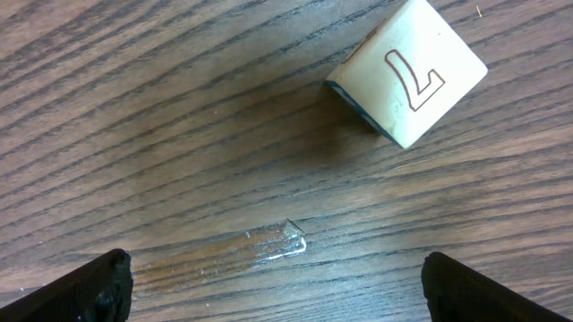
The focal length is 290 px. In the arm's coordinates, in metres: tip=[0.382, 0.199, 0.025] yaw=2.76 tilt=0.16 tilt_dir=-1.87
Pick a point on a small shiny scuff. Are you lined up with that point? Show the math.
Small shiny scuff: at (278, 243)
Where the gripper would land: (284, 222)
Offset right in the image ≈ -0.002 m
Offset up in the image ≈ -0.011 m
Image right, in the arm's axes = (cos(yaw), sin(yaw)) = (cos(2.76), sin(2.76)) = (-0.928, 0.372)
Image up, in the arm's axes = (-sin(yaw), cos(yaw)) = (-0.372, -0.928)
Move = offset right × image right + offset up × image up = -0.002 × (-0.928, 0.372) + (-0.011) × (-0.372, -0.928) = (0.006, 0.009) m
Target = tip + move = (0.382, 0.199) + (0.006, 0.009) = (0.388, 0.208) m
Distance to move = √(0.006² + 0.009²) = 0.011 m
Lined up (within 0.02 m)? 0.011 < 0.02, so yes
